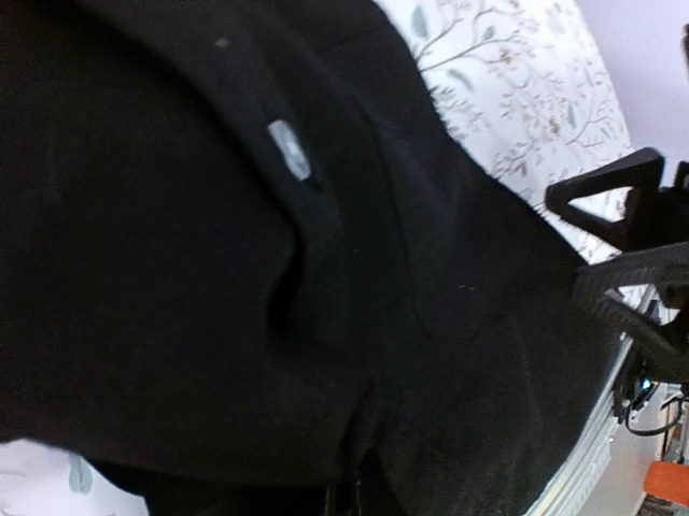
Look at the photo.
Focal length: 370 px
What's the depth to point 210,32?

12.1 cm

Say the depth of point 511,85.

23.6 cm

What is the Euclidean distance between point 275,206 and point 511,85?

21.5 cm

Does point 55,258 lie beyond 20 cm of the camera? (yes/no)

no

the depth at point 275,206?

12.9 cm

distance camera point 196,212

11.2 cm

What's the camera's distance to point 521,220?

19.6 cm

